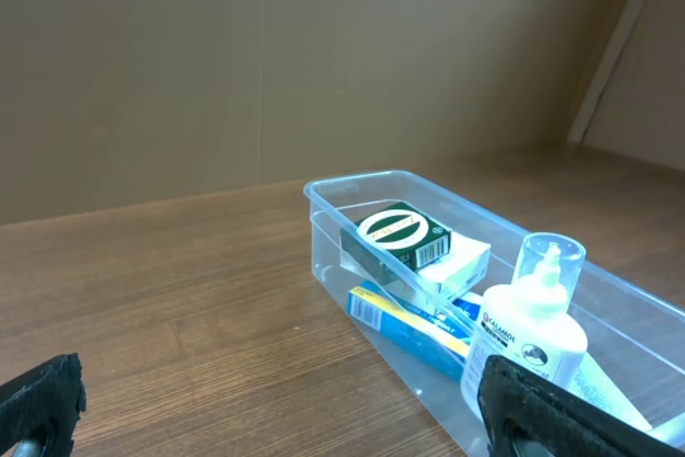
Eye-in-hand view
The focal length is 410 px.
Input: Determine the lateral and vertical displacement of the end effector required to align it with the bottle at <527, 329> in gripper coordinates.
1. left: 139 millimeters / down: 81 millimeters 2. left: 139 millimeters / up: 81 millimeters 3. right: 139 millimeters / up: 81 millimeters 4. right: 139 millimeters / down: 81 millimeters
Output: 4.
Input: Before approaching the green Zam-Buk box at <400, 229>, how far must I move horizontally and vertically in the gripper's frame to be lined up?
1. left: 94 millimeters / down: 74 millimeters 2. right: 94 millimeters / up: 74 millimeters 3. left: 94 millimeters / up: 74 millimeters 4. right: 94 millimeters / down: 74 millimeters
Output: 4.
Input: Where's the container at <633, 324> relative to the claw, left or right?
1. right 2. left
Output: 1.
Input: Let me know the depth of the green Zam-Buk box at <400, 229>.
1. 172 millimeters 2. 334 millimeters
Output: 2.
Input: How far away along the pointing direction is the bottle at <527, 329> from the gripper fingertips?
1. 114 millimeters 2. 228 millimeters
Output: 1.
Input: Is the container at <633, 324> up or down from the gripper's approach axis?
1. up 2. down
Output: 2.
